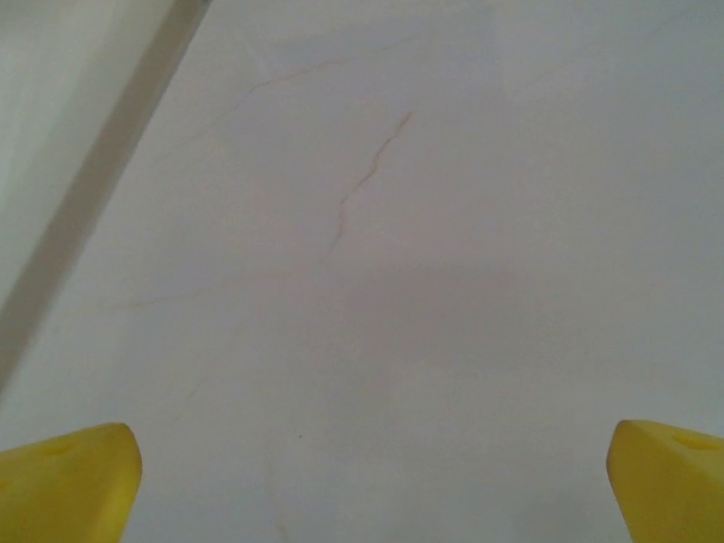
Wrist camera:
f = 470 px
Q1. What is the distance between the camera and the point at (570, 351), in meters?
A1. About 0.178 meters.

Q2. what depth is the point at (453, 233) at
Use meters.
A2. The point at (453, 233) sits about 0.220 meters away.

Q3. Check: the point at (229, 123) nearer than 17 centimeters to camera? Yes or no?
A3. no

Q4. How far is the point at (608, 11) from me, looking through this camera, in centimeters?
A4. I'd estimate 25.1 centimeters.

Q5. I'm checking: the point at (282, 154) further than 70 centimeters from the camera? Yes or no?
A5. no

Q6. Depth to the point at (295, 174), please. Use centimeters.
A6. That's 27.3 centimeters.

